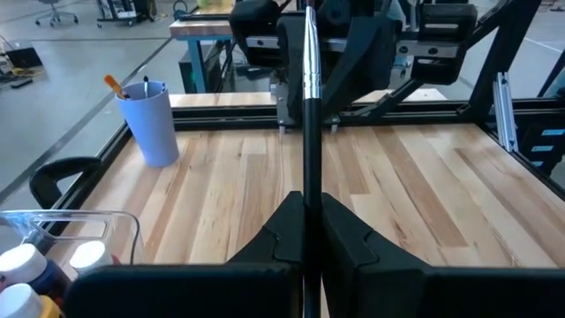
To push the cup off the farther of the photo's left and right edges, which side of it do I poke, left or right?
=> Left
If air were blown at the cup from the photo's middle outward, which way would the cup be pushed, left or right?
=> Left
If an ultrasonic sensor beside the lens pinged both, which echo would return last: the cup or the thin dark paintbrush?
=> The cup
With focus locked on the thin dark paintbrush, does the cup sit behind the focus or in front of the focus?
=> Behind the focus
